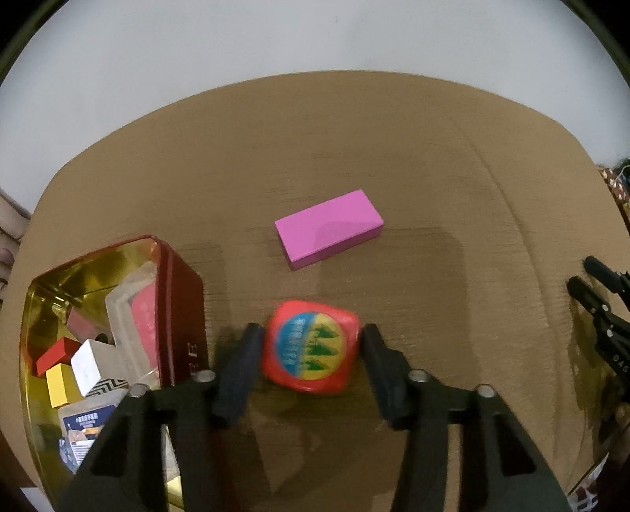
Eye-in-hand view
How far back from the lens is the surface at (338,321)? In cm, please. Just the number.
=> 11.1
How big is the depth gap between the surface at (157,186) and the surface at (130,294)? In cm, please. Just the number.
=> 6.5
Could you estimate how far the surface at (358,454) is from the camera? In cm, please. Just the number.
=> 10.4
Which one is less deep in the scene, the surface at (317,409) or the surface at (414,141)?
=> surface at (317,409)
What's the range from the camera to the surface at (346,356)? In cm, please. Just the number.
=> 10.7
